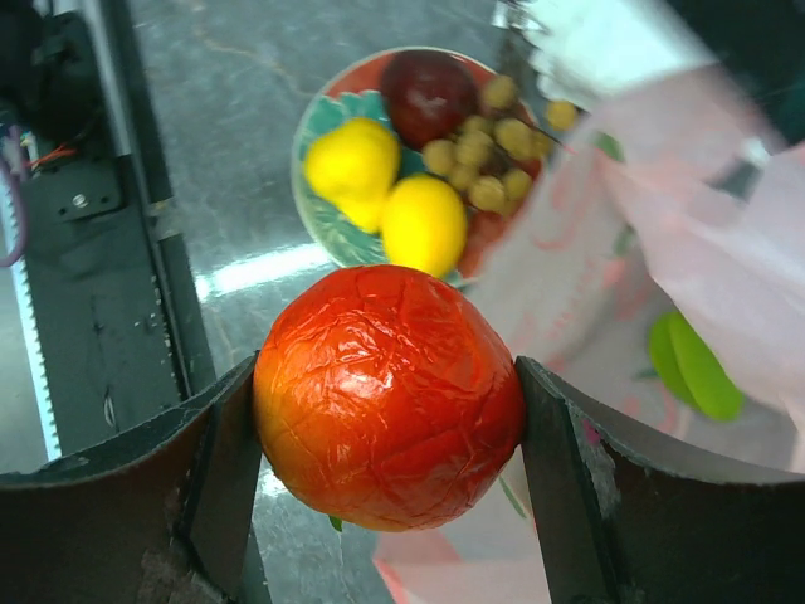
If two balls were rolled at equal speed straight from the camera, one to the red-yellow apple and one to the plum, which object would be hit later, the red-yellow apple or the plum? The plum.
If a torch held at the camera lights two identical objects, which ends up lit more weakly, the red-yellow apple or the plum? The plum.
